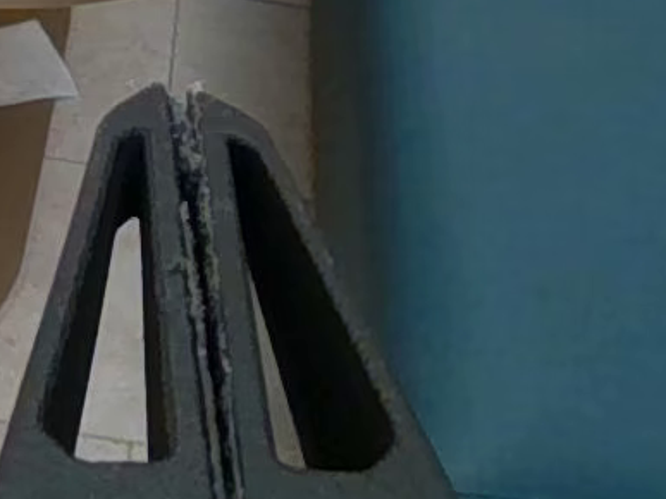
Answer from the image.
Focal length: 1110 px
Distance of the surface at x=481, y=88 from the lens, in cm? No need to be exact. 78 centimetres
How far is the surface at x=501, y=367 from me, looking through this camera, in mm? 636 millimetres
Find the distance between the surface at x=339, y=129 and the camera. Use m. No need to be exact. 0.92 metres
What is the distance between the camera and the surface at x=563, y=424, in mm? 629 millimetres
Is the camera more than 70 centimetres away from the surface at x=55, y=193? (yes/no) yes
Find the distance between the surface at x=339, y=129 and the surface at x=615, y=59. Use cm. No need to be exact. 21 centimetres
